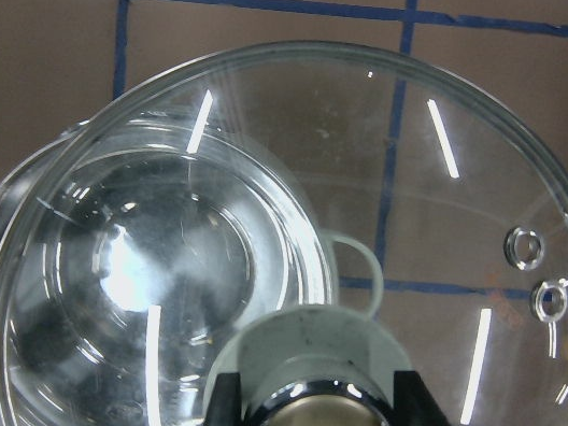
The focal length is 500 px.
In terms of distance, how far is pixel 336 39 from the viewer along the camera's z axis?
42.6 cm

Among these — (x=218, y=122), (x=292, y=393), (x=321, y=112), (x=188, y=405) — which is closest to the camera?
(x=292, y=393)

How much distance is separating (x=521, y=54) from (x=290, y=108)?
0.692 ft

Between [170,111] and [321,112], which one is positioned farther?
[321,112]

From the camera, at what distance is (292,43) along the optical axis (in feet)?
0.614

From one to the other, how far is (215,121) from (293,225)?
9.0cm

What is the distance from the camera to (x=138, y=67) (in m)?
0.424

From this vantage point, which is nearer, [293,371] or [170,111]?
[293,371]

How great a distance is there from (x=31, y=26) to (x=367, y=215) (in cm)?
33.0

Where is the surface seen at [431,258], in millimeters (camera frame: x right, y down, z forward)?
(136, 42, 456)

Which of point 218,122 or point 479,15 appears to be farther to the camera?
point 479,15

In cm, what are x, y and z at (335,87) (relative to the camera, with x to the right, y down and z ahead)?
(4.1, -10.1, 40.0)

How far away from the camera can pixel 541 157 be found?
0.628 feet

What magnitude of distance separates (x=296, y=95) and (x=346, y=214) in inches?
4.70

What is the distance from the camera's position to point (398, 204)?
1.477 ft

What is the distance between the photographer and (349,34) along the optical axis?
42.5 centimetres

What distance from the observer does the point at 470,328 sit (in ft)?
1.525

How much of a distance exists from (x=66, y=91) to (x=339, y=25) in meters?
0.240

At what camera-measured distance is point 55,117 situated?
429 millimetres

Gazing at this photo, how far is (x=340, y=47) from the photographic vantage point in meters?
0.187

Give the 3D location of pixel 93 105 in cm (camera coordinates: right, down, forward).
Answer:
(-16.4, -9.2, 42.8)

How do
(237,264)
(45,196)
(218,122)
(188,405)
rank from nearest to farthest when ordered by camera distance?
(45,196) → (218,122) → (188,405) → (237,264)

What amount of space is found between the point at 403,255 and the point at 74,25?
0.349 metres
